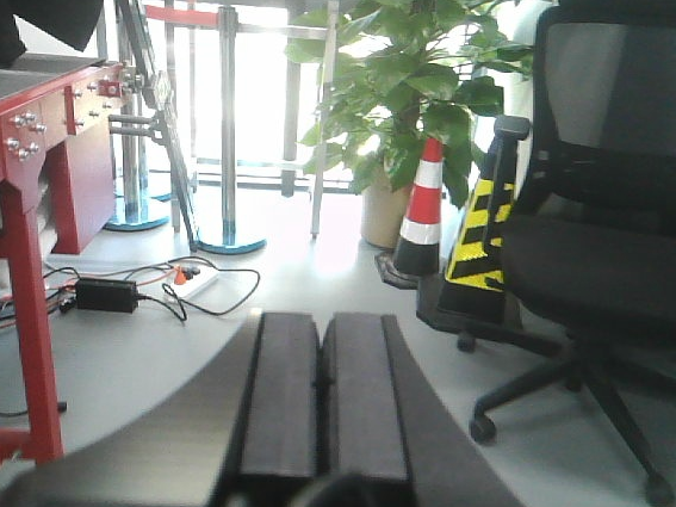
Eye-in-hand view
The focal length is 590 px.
the spot at [638, 501] compared to the red table at pixel [13, 159], nearer: the red table at pixel [13, 159]
the spot at [630, 65] compared to the spot at [336, 246], nearer: the spot at [630, 65]
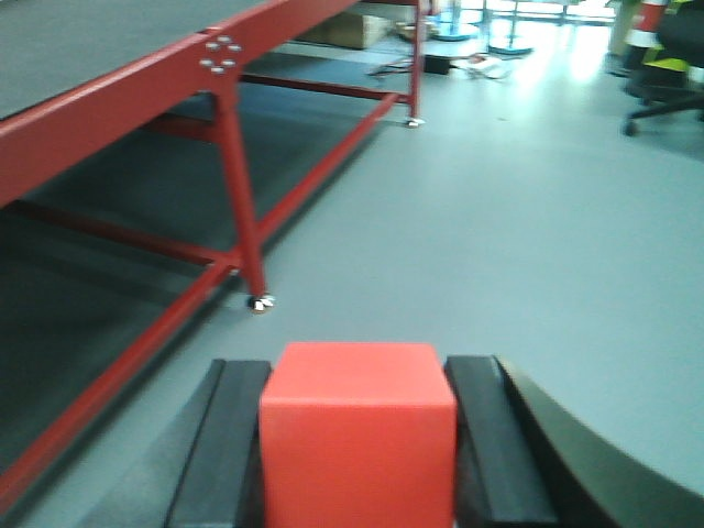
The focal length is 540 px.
the red-framed worktop at pixel [110, 105] compared to the spot at [54, 476], nearer: the red-framed worktop at pixel [110, 105]
the floor at pixel [528, 220] compared to the spot at [252, 262], nearer: the spot at [252, 262]
